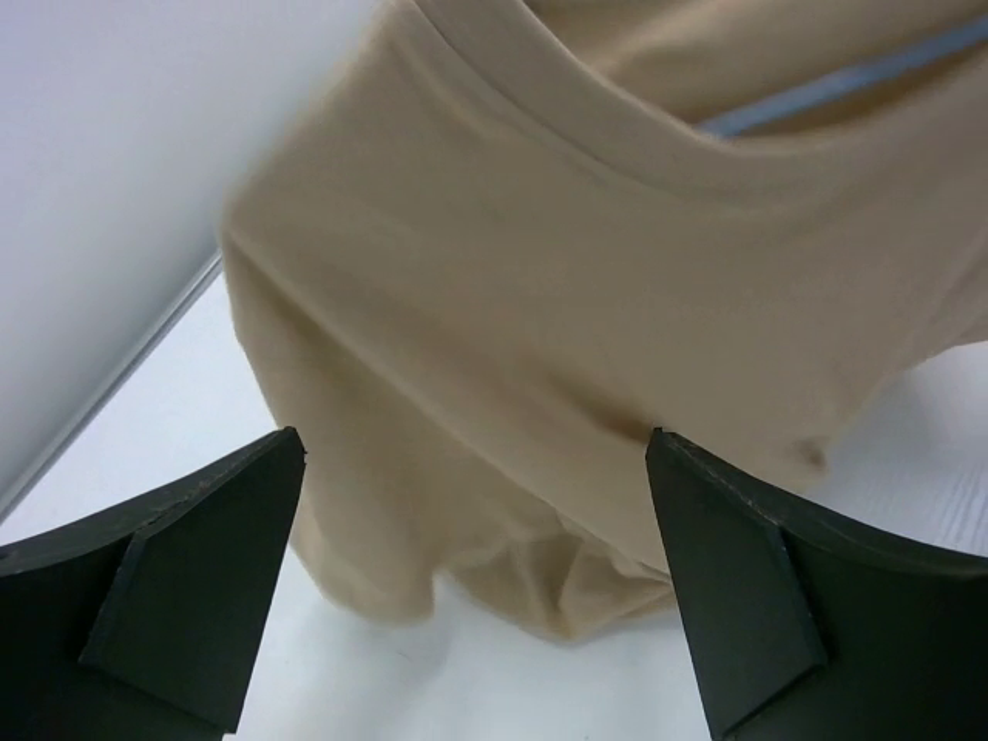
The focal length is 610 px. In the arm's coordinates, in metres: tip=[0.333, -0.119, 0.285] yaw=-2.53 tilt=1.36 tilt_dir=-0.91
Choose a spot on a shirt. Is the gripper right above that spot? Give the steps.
Shirt: pixel (618, 309)
Where the gripper would land: (587, 590)
Error right in the image ≈ 0.038 m
Error up in the image ≈ 0.061 m
Image right, in the arm's axes = (cos(yaw), sin(yaw)) = (cos(-2.53), sin(-2.53)) = (-0.819, -0.574)
Image up, in the arm's axes = (-sin(yaw), cos(yaw)) = (0.574, -0.819)
Move = error right × image right + error up × image up = 0.038 × (-0.819, -0.574) + 0.061 × (0.574, -0.819) = (0.004, -0.072) m
Goal = tip + move = (0.333, -0.119) + (0.004, -0.072) = (0.337, -0.191) m
Length of the move = √(0.004² + (-0.072)²) = 0.072 m
Lined up (within 0.02 m)? 0.072 ≥ 0.02, so no
